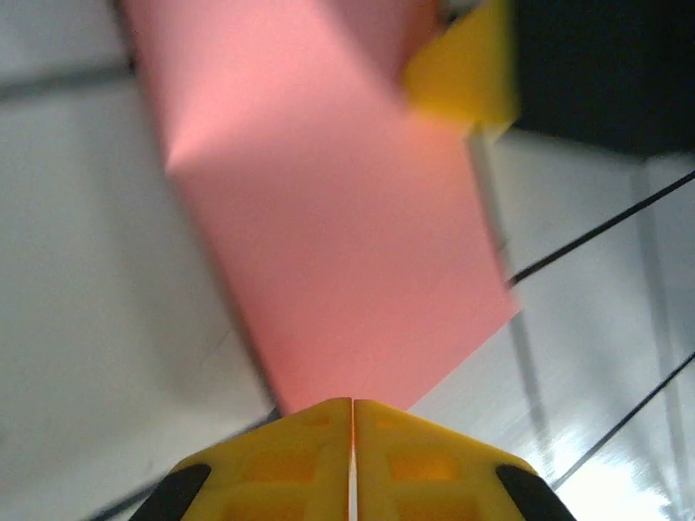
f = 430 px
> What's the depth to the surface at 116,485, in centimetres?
10.7 cm
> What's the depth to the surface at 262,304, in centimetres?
12.2 cm
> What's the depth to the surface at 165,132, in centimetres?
10.7 cm
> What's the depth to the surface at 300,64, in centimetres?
12.2 cm
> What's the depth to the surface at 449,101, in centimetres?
12.5 cm
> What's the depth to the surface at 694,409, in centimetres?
24.6 cm
